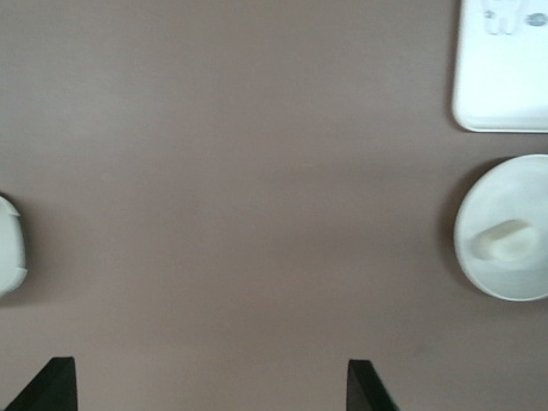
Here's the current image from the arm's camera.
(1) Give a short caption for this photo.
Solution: White items around a bare brownish surface
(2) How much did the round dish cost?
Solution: Can't tell from the photo.
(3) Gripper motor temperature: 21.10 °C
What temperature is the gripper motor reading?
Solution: The gripper motor temperature reads 21.10 °C.
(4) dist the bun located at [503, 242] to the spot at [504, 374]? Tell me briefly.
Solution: Close to 210 mm.
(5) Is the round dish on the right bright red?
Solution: No, it's white.
